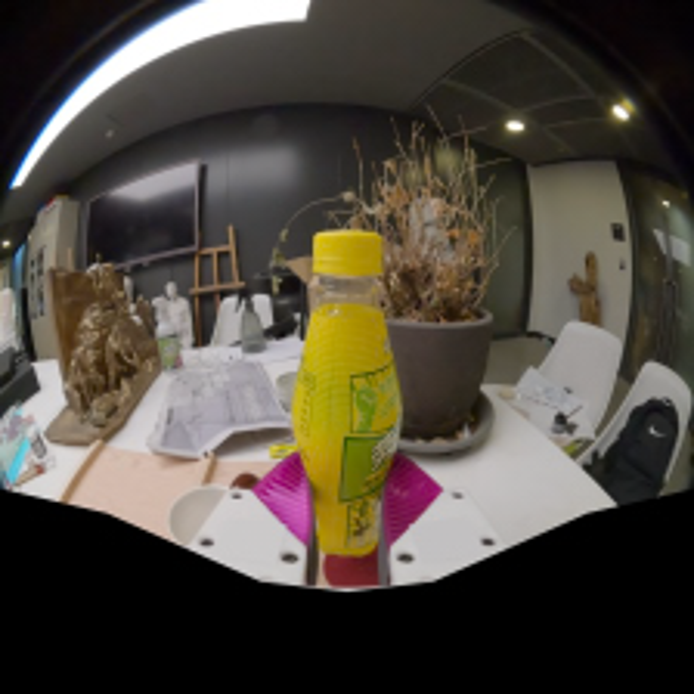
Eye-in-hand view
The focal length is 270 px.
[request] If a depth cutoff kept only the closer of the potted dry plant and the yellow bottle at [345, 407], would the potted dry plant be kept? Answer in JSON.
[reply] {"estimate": "no"}
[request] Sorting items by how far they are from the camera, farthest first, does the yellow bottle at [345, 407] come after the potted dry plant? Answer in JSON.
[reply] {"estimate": "yes"}
